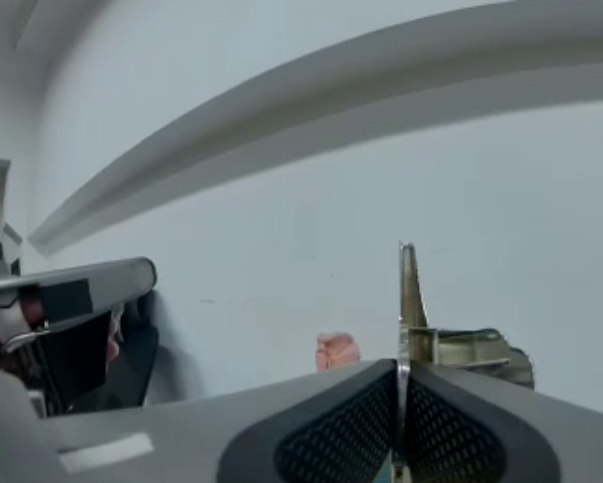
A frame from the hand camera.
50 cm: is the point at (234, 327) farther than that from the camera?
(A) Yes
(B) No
A
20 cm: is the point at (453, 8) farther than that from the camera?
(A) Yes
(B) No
A
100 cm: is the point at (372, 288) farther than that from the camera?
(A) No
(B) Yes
A
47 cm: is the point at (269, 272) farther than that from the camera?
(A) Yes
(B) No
A
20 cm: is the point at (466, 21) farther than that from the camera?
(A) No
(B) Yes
B
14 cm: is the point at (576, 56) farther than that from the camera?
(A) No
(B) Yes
B
